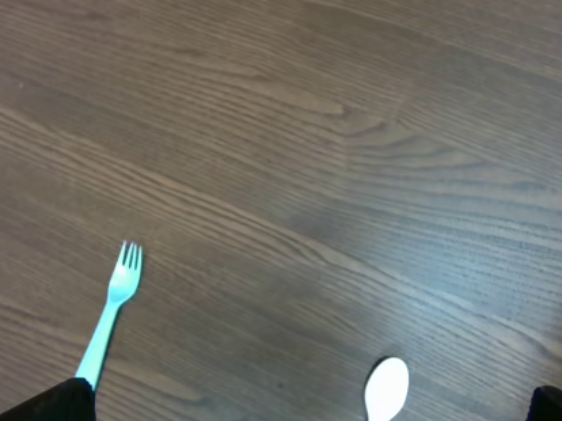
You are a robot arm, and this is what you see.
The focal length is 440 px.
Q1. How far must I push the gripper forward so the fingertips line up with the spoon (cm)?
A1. 20.4 cm ahead.

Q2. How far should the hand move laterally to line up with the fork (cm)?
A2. Roughly 16.6 cm to the left for the fork.

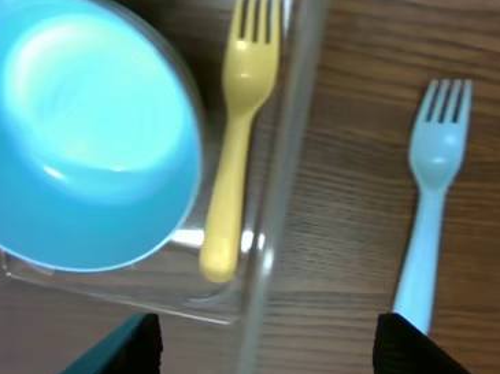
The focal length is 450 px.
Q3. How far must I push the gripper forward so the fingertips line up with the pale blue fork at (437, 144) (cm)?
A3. 12.9 cm ahead.

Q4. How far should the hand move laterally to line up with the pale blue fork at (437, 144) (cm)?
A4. Roughly 8.5 cm to the right for the pale blue fork at (437, 144).

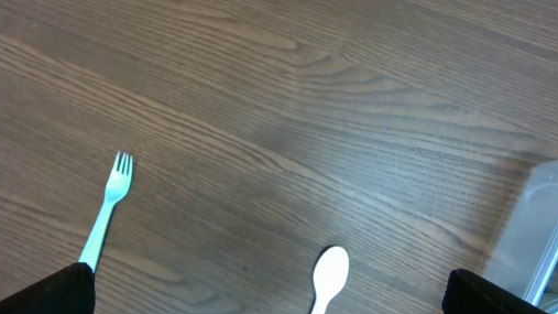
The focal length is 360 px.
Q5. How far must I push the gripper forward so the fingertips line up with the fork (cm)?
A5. 27.0 cm ahead.

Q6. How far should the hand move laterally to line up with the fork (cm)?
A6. Roughly 16.6 cm to the left for the fork.

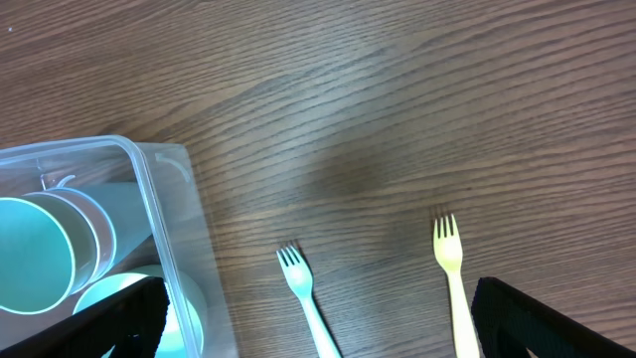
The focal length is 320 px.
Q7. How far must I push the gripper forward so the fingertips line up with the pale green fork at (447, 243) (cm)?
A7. 17.8 cm ahead.

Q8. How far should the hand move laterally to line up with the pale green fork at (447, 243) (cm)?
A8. Roughly 12.3 cm to the right for the pale green fork at (447, 243).

